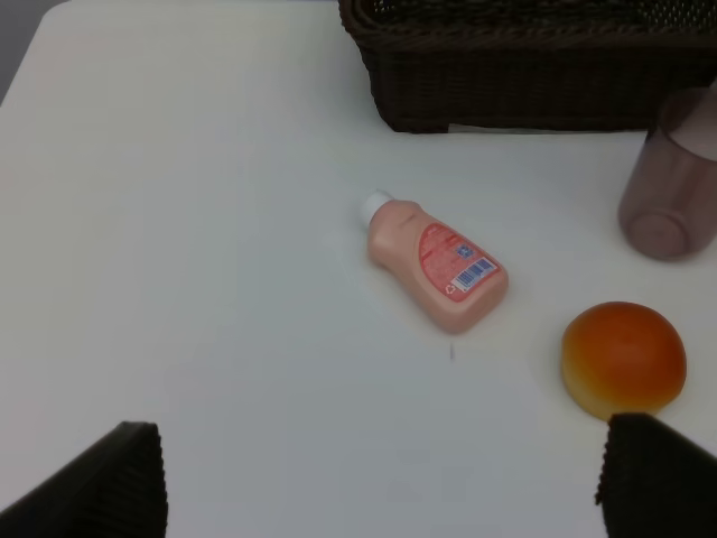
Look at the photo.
Question: How much is the distance from the point at (x=315, y=278) to the pink bottle at (x=436, y=259) in inches? Return JSON.
Answer: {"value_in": 3.3}

Question: The point at (x=549, y=284) and the point at (x=272, y=118): distance in inches? Return JSON.
Answer: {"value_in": 9.9}

Question: does the pink bottle at (x=436, y=259) exceed 10 in in distance from the camera
Return JSON.
Answer: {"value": true}

